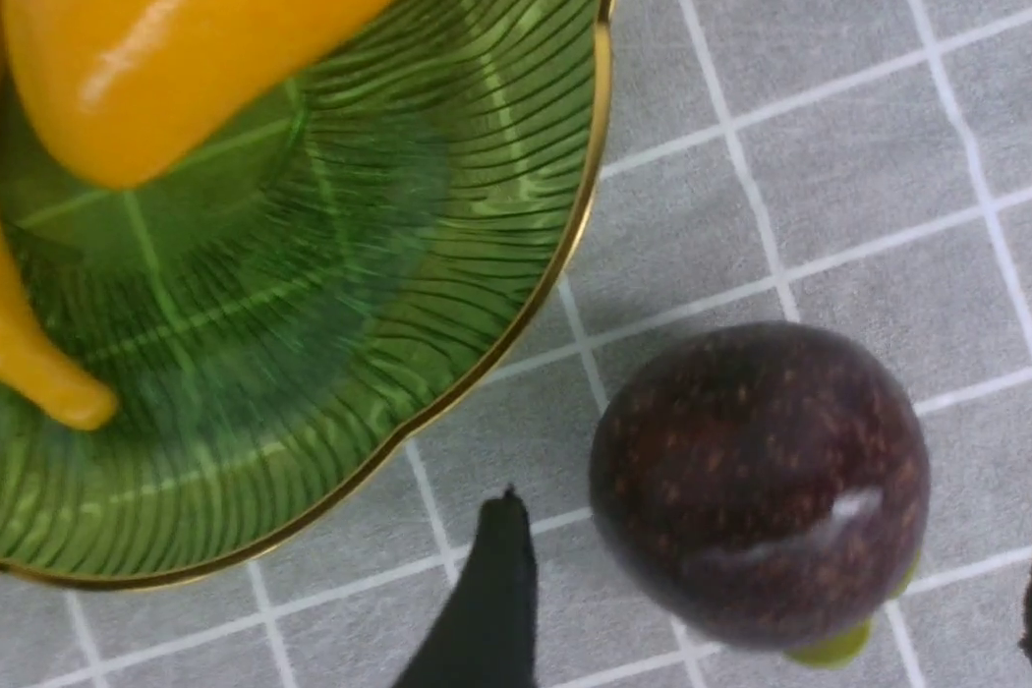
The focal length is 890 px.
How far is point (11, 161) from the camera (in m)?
0.23
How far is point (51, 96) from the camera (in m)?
0.18
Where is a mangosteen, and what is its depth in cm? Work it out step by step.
Pixel: (759, 472)
Edges: (647, 362), (886, 600)
Apparent size = √((886 − 647)² + (600 − 362)²) = 337 px
Real size ≈ 6.0 cm
Distance = focal length × real size / apparent size = 890 × 6.0 / 337 = 15.8 cm
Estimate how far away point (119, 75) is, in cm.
18.0
